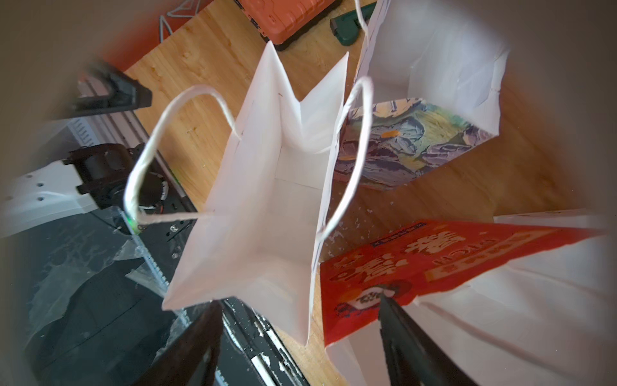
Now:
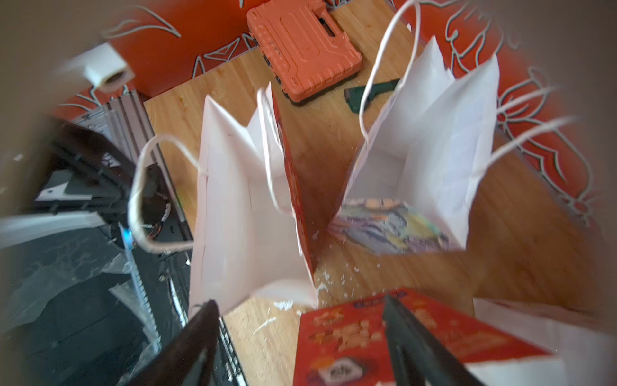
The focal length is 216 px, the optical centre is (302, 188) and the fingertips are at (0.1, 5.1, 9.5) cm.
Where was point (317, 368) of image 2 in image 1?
[345, 301]
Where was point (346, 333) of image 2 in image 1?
[370, 267]
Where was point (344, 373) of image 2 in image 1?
[375, 297]
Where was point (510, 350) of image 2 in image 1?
[558, 239]
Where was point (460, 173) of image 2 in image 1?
[480, 60]
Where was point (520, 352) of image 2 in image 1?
[572, 237]
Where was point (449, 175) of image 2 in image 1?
[466, 69]
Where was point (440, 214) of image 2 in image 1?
[461, 112]
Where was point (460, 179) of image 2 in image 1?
[481, 67]
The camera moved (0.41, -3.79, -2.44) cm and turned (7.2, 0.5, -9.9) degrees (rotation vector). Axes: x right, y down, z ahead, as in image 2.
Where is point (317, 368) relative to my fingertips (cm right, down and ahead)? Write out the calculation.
In image 1: (345, 301)
Lens distortion: small, but non-square pixels can throw off triangulation
Depth ~ 21.7 cm
Right of the camera ~ 1.5 cm
Down from the camera ~ 16.9 cm
From the fingertips = (right, down, depth) - fingertips = (1.5, 16.9, 21.7) - (0.1, 5.1, 9.5) = (1.4, 11.8, 12.2) cm
Between the fingers? no
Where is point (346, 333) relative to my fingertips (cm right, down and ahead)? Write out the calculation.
In image 1: (370, 267)
Lens distortion: small, but non-square pixels can throw off triangulation
Depth ~ 28.2 cm
Right of the camera ~ 5.9 cm
Down from the camera ~ 17.7 cm
From the fingertips = (right, down, depth) - fingertips = (5.9, 17.7, 28.2) - (0.1, 5.1, 9.5) = (5.8, 12.6, 18.7) cm
Between the fingers? no
